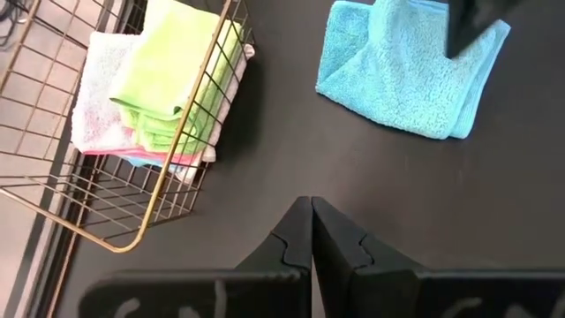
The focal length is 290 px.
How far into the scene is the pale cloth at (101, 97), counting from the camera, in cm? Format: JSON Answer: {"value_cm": 29.5}
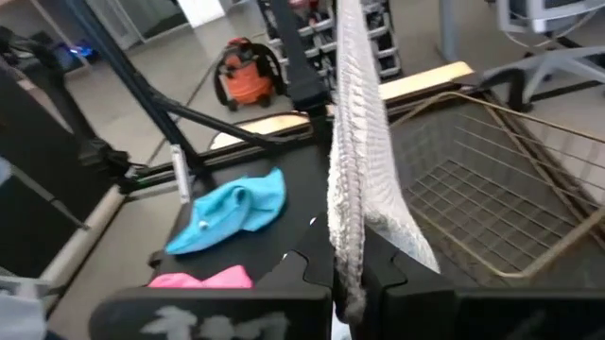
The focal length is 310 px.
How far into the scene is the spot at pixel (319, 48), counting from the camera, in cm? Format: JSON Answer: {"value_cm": 223.5}
